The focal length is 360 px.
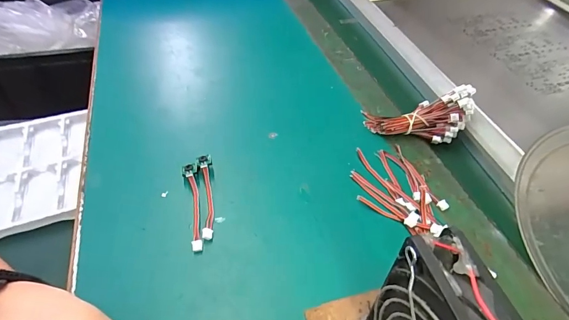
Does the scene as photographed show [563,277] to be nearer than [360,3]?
Yes

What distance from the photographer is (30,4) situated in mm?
980

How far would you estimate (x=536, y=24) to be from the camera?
0.59m

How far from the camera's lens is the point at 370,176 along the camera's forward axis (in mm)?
355

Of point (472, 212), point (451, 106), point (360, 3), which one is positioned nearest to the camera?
point (472, 212)

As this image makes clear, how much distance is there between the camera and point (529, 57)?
0.52m

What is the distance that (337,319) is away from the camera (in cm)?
25.9

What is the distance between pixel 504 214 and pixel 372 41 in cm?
30.9

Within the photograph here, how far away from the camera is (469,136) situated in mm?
384

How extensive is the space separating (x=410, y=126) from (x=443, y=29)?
323mm

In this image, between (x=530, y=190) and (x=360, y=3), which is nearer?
(x=530, y=190)

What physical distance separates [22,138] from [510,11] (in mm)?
983

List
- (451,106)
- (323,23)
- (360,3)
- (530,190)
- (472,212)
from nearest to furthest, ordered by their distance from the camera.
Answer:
(530,190) < (472,212) < (451,106) < (323,23) < (360,3)

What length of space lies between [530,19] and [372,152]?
0.47m

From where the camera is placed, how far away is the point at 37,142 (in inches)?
29.80

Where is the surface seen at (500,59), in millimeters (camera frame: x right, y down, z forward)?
(309, -143, 511)

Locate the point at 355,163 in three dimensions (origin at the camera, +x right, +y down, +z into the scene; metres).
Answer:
(0.072, 0.003, 0.365)

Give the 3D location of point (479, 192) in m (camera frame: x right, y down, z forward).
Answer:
(0.203, 0.034, 0.374)

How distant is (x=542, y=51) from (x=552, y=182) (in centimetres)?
38.4

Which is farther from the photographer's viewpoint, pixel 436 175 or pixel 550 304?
pixel 436 175

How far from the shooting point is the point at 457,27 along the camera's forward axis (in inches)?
22.82

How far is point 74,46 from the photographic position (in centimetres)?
94.4

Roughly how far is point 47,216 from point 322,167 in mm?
513
